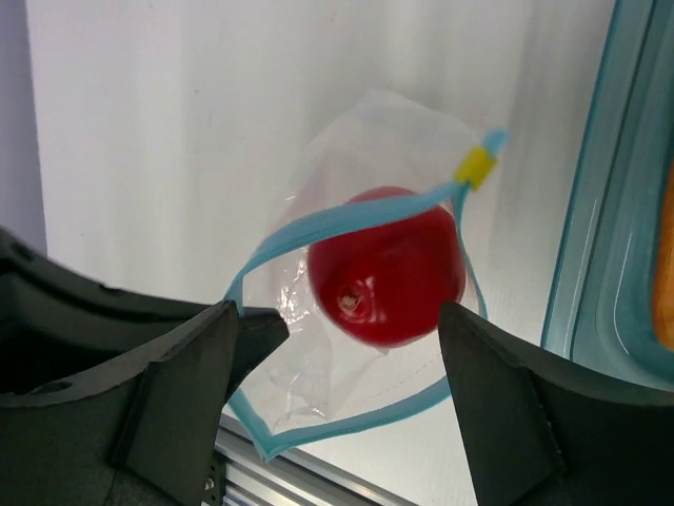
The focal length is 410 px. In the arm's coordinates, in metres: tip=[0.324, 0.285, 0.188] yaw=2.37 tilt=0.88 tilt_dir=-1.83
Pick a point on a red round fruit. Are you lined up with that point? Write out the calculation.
Red round fruit: at (389, 278)
Going straight down, the gripper lands at: (381, 291)
Offset right in the image ≈ 0.003 m
Offset up in the image ≈ 0.006 m
Image right, in the arm's axes = (cos(yaw), sin(yaw)) = (cos(2.37), sin(2.37)) = (-0.717, 0.697)
Image up, in the arm's axes = (-sin(yaw), cos(yaw)) = (-0.697, -0.717)
Move = offset right × image right + offset up × image up = 0.003 × (-0.717, 0.697) + 0.006 × (-0.697, -0.717) = (-0.006, -0.002) m
Target = tip + move = (0.324, 0.285) + (-0.006, -0.002) = (0.318, 0.283) m
Distance to move = √((-0.006)² + (-0.002)²) = 0.006 m
Lined up (within 0.02 m)? 0.006 < 0.02, so yes
